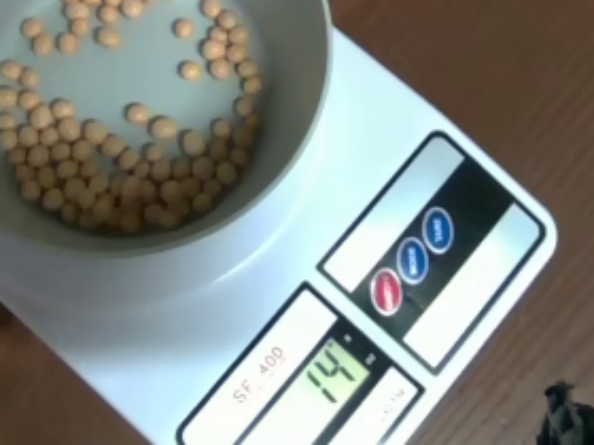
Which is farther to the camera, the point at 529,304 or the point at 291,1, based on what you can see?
the point at 529,304

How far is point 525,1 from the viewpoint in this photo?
0.29m

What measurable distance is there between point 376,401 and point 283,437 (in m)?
0.03

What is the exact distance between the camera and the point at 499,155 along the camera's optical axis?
0.28m

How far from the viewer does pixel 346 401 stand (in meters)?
0.24

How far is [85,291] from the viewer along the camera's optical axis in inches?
7.64

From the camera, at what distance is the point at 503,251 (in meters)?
0.26

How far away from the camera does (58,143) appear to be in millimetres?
212

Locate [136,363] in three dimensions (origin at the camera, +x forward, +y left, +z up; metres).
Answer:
(0.223, 0.053, -0.046)

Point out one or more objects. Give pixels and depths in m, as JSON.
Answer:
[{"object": "flat white rectangular digital scale", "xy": [147, 346], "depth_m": 0.225}, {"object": "grey LCD display", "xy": [327, 374], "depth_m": 0.236}]

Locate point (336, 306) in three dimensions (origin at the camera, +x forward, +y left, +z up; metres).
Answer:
(0.239, -0.012, -0.028)

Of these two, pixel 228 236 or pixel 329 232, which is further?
pixel 329 232

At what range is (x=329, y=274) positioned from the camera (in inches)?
9.44

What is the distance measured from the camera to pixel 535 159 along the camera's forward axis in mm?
280

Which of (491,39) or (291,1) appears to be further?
(491,39)

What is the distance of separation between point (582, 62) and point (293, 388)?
17.7 cm

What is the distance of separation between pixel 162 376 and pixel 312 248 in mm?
66

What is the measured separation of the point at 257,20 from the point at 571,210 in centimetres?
14.4
